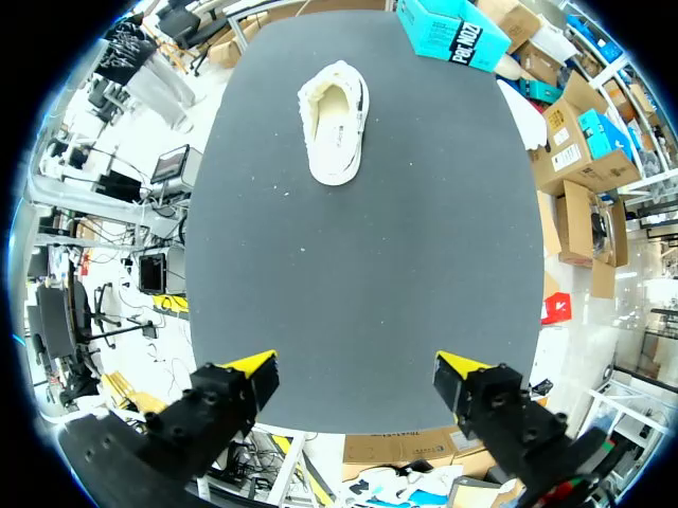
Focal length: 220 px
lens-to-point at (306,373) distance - 12.9 inches
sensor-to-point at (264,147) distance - 13.1 inches
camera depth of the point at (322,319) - 12.9 inches
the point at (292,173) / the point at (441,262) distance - 11.0 inches
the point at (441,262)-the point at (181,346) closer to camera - the point at (441,262)
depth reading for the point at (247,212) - 13.1 inches
